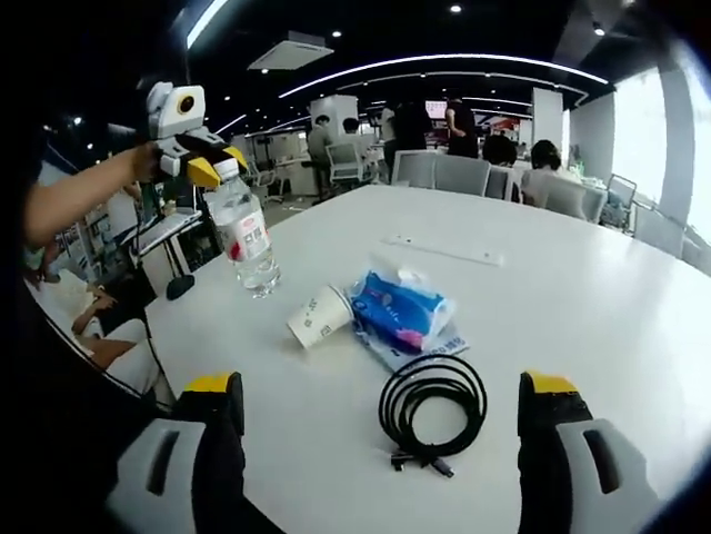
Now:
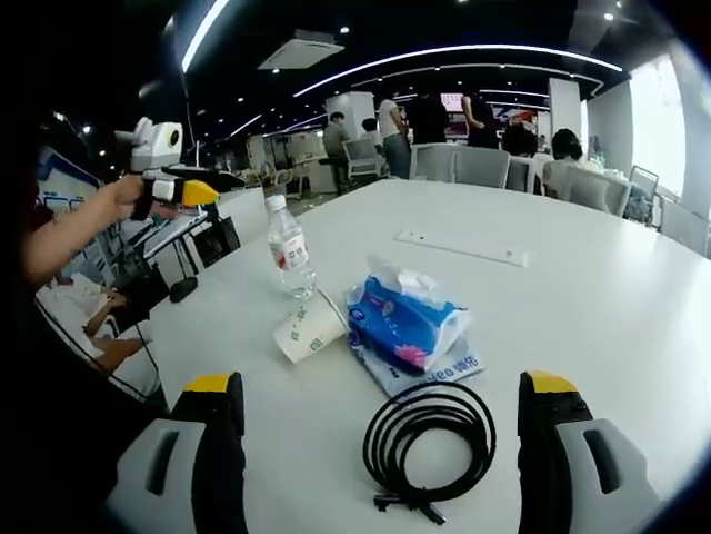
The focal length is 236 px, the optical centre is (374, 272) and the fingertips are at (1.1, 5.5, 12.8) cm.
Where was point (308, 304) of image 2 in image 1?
[318, 296]
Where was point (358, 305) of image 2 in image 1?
[359, 297]
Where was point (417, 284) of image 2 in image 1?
[412, 277]
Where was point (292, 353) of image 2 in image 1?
[305, 338]
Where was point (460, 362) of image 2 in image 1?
[450, 342]
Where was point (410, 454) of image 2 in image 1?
[416, 417]
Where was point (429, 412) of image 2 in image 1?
[429, 382]
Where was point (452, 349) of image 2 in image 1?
[443, 332]
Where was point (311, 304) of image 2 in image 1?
[321, 295]
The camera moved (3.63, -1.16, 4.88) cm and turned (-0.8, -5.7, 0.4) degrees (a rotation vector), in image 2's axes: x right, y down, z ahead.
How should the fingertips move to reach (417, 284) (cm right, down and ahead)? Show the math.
In image 1: (412, 277)
Lens distortion: small
With the camera's turn undone = (412, 277) rotated by (0.8, 5.7, -0.4) degrees = (437, 273)
Parallax in x = 437 - 417 = 20 px
Pixels from centre = 437 - 374 = 63 px
Depth = (focal length * move right - pixels from centre * move ahead) / parallax = (236 * 3.63 - 63 * 4.88) / 20 = (856.68 - 307.44) / 20 = 549.24 / 20 = 27.5 cm
Right of the camera = (x - centre x) * depth / focal length = (417 - 374) * 27.5 / 236 = 5.0 cm
Down from the camera = (y - centre y) * depth / focal length = (284 - 272) * 27.5 / 236 = 1.4 cm
Offset = (right, down, depth) - fingertips = (5.0, 1.4, 27.5) - (1.1, 5.5, 12.8) = (3.9, -4.1, 14.7) cm
Between the fingers? no
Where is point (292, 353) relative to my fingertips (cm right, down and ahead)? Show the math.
In image 1: (305, 338)
Lens distortion: too large to triangulate
Estimated depth ≈ 25.7 cm
Right of the camera ≈ -9.7 cm
Down from the camera ≈ 9.6 cm
Offset = (right, down, depth) - fingertips = (-9.7, 9.6, 25.7) - (1.1, 5.5, 12.8) = (-10.8, 4.1, 12.9) cm
Between the fingers? no
